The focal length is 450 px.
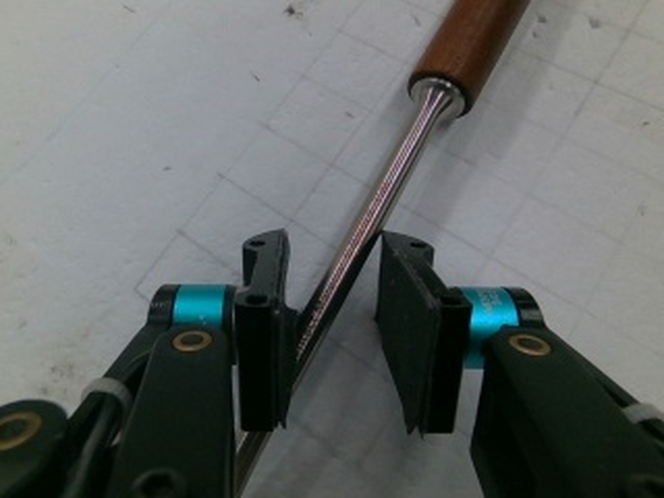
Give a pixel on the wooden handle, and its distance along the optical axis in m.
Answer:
(472, 40), 0.115 m

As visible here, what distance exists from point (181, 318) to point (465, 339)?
0.154 feet

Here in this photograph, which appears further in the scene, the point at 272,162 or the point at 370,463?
the point at 272,162

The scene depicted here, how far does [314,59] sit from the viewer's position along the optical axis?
0.138 metres

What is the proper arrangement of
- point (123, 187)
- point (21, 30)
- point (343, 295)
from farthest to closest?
1. point (21, 30)
2. point (123, 187)
3. point (343, 295)

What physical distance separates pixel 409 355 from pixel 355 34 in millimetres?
105

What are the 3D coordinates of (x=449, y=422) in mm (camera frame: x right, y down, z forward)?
(19, 29, 76)

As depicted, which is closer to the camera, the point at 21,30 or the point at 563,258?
the point at 563,258

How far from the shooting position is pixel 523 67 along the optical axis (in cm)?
13.3

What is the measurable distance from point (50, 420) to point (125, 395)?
0.038 ft

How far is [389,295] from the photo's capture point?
0.294 feet

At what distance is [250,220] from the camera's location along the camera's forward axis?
12.2 cm

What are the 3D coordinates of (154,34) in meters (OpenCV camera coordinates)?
(-0.059, -0.072, 0.145)

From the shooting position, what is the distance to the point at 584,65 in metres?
0.132

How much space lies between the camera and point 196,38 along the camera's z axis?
14.3 cm

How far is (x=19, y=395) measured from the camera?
4.27 inches

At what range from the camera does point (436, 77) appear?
4.45 inches

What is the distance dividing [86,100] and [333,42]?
0.081 metres
